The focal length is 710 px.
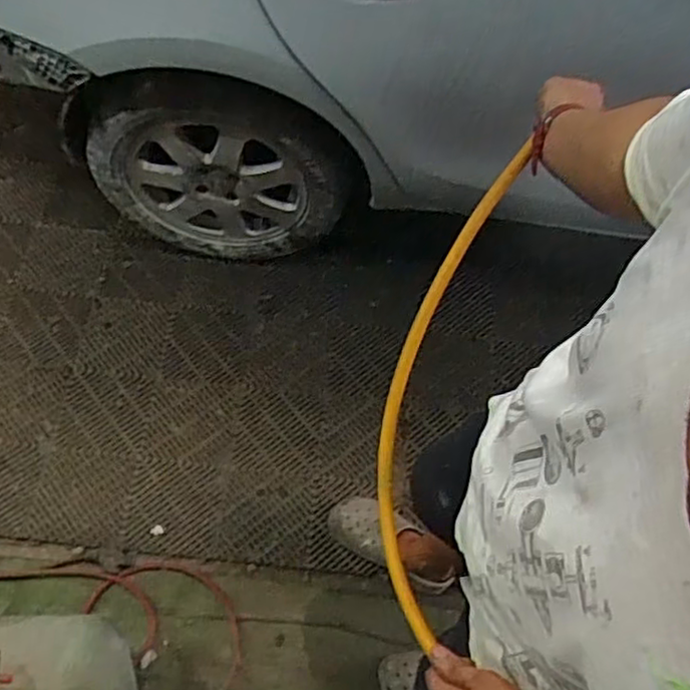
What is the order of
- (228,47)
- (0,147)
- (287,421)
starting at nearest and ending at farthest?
(228,47) < (287,421) < (0,147)

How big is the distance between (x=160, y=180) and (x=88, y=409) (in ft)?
1.839

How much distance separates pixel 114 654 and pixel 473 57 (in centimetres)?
116.3

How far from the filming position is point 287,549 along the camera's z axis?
151.1 centimetres

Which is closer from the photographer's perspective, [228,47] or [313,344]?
[228,47]

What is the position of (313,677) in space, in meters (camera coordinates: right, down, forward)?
(-0.064, 0.673, 1.433)

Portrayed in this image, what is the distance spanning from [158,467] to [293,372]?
1.268 ft

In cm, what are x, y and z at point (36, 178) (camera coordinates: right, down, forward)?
(-85.8, -46.5, 197.0)

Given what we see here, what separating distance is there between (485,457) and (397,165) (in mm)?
1031

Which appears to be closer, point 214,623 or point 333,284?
point 214,623

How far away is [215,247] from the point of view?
178.1 centimetres

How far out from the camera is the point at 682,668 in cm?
29.3

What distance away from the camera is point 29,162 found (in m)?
1.978

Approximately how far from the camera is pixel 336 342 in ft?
5.826

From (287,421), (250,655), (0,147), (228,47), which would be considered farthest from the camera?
(0,147)

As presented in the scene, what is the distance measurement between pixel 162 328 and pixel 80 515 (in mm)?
496

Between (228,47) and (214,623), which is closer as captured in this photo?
(228,47)

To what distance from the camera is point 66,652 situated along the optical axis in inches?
41.44

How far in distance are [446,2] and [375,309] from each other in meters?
0.799

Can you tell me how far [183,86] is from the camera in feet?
4.401

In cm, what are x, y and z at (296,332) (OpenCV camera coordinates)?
(-12.3, -3.2, 178.3)

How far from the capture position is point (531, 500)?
46.7 centimetres

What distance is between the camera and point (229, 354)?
175.5 centimetres
